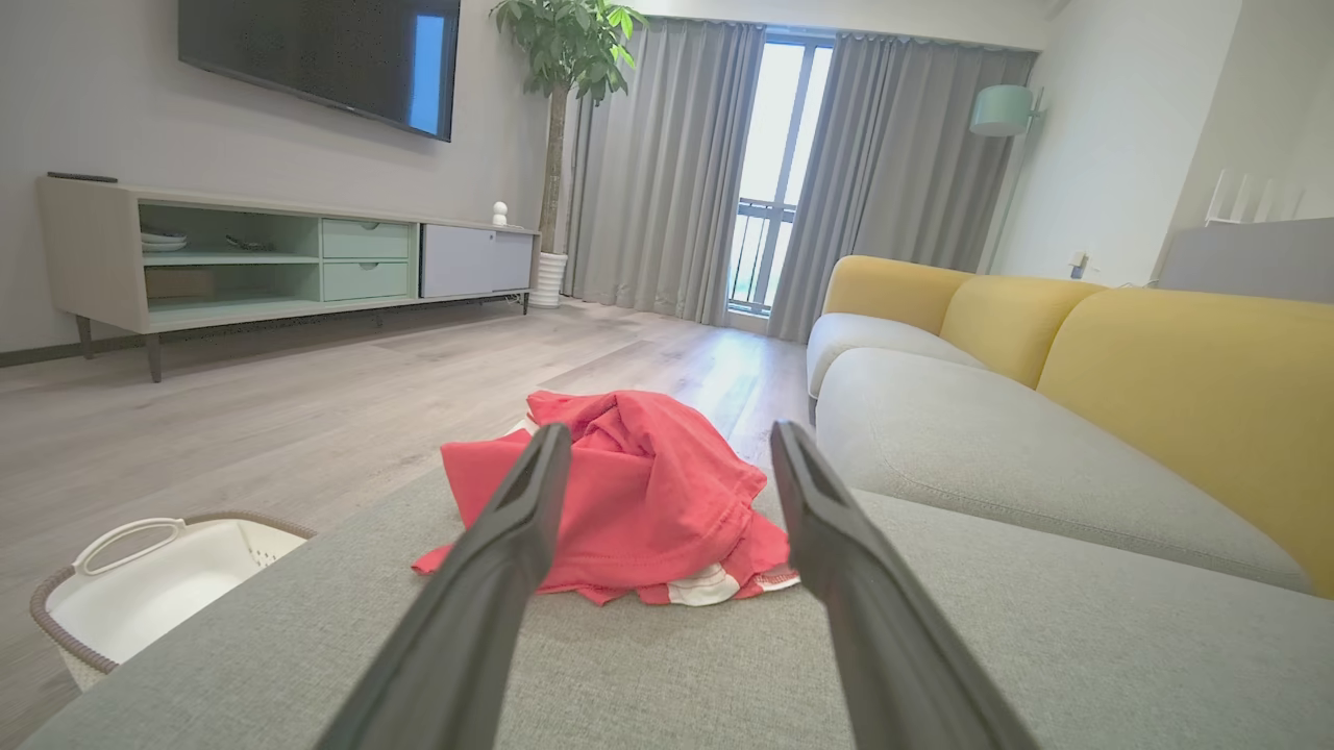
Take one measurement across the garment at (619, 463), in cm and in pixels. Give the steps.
Real size ≈ 12.2 cm
Opposite edges: (619, 391), (619, 597)
Size in pixels = 597 − 391 = 206 px
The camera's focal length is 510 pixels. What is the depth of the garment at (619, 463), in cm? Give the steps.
Depth = focal length × real size / size in pixels = 510 × 12.2 / 206 = 30.2 cm
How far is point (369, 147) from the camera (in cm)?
218.0
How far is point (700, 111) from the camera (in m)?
3.574
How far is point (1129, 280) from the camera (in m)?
1.690
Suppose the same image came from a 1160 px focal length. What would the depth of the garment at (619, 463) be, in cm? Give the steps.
Depth = focal length × real size / size in pixels = 1160 × 12.2 / 206 = 68.7 cm
